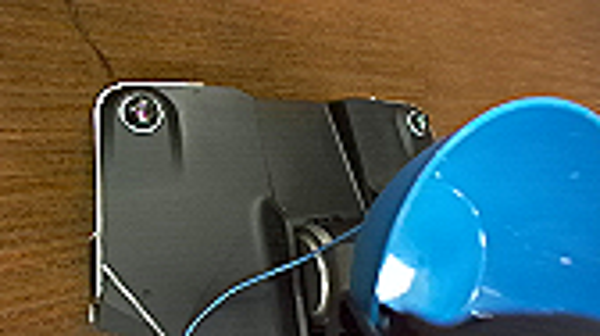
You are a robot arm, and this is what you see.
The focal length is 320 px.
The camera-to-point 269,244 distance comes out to 45.4cm.
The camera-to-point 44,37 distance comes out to 59.1cm.
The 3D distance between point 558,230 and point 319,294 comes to 28.7cm.
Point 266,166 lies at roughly 50.9cm from the camera.
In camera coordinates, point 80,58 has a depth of 58.7cm.
